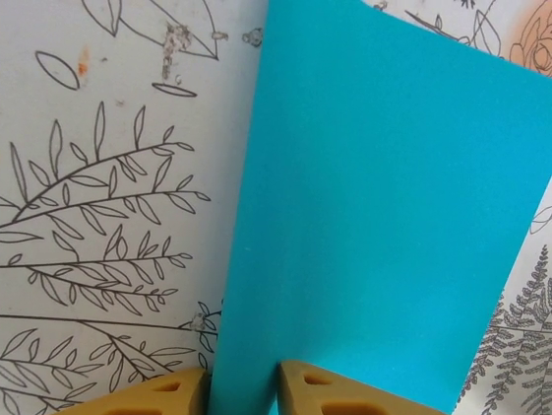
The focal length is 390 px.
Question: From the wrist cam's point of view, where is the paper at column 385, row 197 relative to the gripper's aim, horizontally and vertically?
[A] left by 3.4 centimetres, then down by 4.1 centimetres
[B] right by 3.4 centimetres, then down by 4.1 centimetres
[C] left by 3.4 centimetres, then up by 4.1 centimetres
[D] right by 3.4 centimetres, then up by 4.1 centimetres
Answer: D

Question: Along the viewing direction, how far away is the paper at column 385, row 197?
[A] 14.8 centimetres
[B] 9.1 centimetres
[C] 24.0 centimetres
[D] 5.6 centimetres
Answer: B

